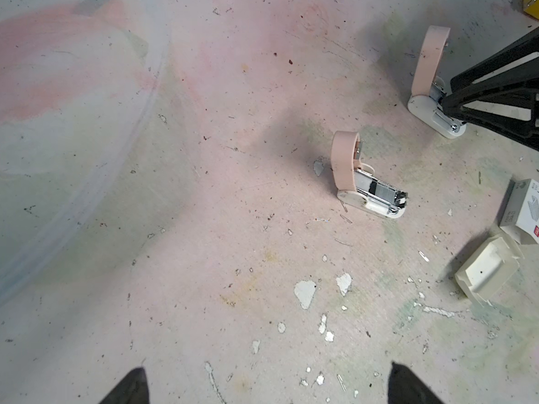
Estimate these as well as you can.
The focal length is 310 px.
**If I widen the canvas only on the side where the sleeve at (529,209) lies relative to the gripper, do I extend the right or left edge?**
Right

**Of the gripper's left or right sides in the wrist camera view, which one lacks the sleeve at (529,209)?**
Left

